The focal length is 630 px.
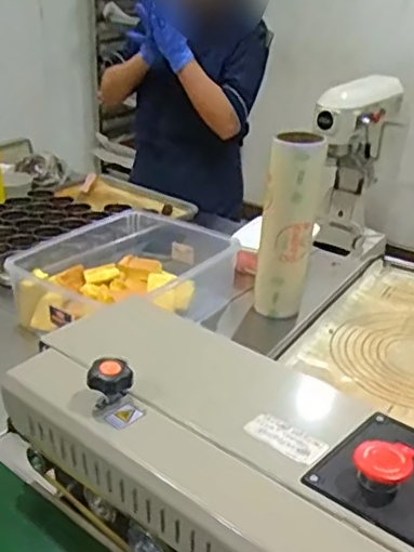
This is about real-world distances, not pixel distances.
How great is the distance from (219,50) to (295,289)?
678mm

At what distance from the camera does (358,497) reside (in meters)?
0.43

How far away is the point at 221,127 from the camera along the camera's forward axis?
5.359 feet

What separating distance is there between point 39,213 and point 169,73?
0.47 metres

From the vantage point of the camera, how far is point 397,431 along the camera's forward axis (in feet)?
1.63

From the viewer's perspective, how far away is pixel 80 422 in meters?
0.50

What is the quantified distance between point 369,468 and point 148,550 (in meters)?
0.20

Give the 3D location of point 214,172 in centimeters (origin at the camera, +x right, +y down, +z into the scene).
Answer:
(1.4, -25.7, 172.4)

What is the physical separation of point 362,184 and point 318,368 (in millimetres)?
1991

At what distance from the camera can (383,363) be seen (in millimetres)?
1065

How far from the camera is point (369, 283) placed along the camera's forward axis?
1.31 m

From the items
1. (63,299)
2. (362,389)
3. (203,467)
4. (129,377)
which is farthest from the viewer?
(63,299)

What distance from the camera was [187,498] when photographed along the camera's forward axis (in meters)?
0.43

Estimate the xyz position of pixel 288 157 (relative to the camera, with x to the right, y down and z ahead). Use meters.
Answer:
(0.129, -0.186, 1.109)

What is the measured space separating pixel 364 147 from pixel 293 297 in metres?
1.61

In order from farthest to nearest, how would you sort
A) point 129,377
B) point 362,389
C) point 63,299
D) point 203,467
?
point 63,299, point 362,389, point 129,377, point 203,467

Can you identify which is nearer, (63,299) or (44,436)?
(44,436)

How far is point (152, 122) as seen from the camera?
1.74 metres

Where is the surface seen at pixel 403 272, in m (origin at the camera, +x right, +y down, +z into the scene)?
(0.403, 0.002, 1.369)

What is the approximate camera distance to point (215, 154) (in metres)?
1.70

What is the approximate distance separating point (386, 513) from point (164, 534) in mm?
161

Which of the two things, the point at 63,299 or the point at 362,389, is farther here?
the point at 63,299
